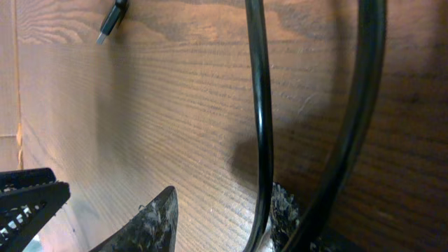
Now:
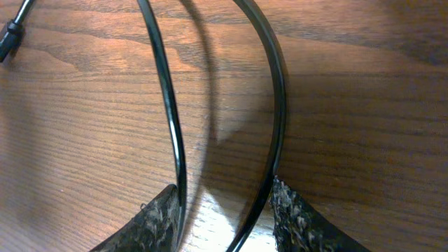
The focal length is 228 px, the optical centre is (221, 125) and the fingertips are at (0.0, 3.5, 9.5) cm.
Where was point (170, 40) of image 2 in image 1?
[271, 2]
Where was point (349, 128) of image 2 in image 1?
out of view
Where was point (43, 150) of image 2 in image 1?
[132, 117]
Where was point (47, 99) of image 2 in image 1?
[139, 68]
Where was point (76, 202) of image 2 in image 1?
[156, 171]
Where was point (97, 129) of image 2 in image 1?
[180, 103]
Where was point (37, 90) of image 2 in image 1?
[131, 60]
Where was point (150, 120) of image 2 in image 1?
[236, 97]
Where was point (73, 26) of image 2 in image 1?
out of view
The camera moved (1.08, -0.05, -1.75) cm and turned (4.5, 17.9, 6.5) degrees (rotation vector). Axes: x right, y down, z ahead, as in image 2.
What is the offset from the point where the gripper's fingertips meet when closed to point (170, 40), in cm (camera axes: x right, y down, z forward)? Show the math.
In image 1: (271, 2)
Lens distortion: small
Corrected for the turn = (271, 2) rotated by (-4.5, -17.9, -6.5) degrees = (186, 25)
Disparity in x = 186 − 170 = 16 px
Pixels from centre = 186 − 221 = -35 px
Depth = (focal length × move right − pixels from centre × move ahead) ÷ disparity = (228 × 1.08 − (-35) × (-1.75)) ÷ 16 = (246.24 − 61.25) ÷ 16 = 184.99 ÷ 16 = 11.6 cm
Right of the camera = (x − centre x) × depth ÷ focal length = (170 − 221) × 11.6 ÷ 228 = -2.6 cm
Down from the camera = (y − centre y) × depth ÷ focal length = (40 − 125) × 11.6 ÷ 228 = -4.3 cm
From the fingertips = (right, down, depth) − fingertips = (-2.6, -4.3, 11.6) − (0.0, 3.5, 9.5) = (-2.6, -7.8, 2.1) cm
Would closing now pinch that exact spot? no
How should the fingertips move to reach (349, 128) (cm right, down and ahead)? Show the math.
In image 1: out of view, so can't triangulate
Depth by eye ≈ 8.4 cm
Right of the camera = (x − centre x) × depth ÷ focal length = (349 − 221) × 8.4 ÷ 228 = 4.7 cm
Down from the camera = (y − centre y) × depth ÷ focal length = (128 − 125) × 8.4 ÷ 228 = 0.1 cm
From the fingertips = (right, down, depth) − fingertips = (4.7, 0.1, 8.4) − (0.0, 3.5, 9.5) = (4.7, -3.4, -1.1) cm
Would closing now pinch that exact spot? no
